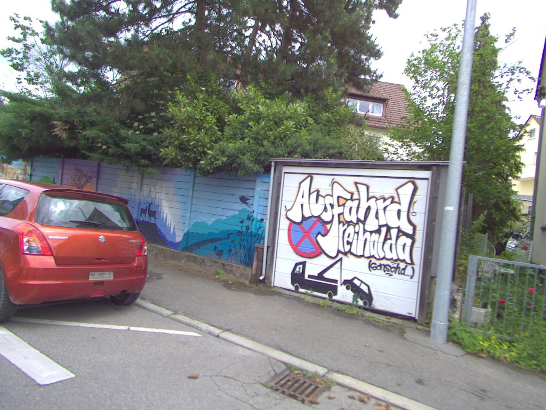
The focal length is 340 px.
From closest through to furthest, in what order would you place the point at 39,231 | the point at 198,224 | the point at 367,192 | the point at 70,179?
the point at 39,231 → the point at 367,192 → the point at 198,224 → the point at 70,179

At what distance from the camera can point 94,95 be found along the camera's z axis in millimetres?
8677

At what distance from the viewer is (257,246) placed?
6.50 m

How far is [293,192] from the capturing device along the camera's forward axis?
636 cm

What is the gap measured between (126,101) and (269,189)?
3458 mm

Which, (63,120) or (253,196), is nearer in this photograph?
(253,196)

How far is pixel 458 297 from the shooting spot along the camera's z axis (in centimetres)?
476

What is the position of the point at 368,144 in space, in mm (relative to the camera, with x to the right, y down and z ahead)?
(2513, -1517, 8719)

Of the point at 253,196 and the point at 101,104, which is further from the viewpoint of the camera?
the point at 101,104

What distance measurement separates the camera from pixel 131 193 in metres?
8.79

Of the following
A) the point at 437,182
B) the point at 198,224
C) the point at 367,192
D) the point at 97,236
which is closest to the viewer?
the point at 97,236

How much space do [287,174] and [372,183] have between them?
164 centimetres

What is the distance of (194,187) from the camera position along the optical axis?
761cm

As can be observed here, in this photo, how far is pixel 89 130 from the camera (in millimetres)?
7464

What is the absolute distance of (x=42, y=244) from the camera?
3.71 meters

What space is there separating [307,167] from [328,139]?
2.53 ft

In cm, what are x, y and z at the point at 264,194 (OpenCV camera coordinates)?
(-16, -18, 659)

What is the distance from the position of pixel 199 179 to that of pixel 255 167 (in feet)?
5.64

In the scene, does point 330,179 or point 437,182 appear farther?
point 330,179

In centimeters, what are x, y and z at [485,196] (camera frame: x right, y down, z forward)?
(690, -27, 1054)

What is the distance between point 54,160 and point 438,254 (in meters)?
11.1

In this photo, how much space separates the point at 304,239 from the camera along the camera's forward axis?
6180 mm

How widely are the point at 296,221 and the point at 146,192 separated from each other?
13.9 feet
